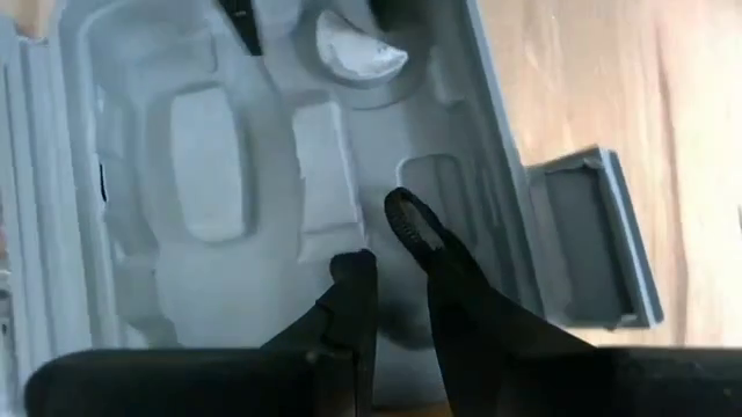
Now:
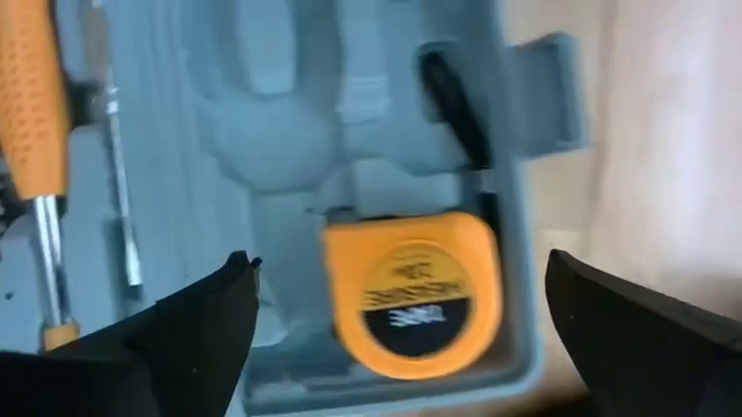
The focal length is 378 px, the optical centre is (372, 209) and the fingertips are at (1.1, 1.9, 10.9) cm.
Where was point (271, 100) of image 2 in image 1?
[221, 244]
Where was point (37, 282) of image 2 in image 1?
out of view
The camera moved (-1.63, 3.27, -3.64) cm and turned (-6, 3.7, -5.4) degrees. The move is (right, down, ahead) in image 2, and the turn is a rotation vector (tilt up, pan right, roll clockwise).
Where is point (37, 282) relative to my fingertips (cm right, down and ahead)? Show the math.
Same point in image 1: out of view, so can't triangulate
Depth ≈ 13.3 cm
Right of the camera ≈ -12.0 cm
Down from the camera ≈ 2.6 cm
Offset = (right, down, depth) - fingertips = (-12.0, 2.6, 13.3) - (1.1, 1.9, 10.9) = (-13.1, 0.7, 2.4) cm
Between the fingers? no
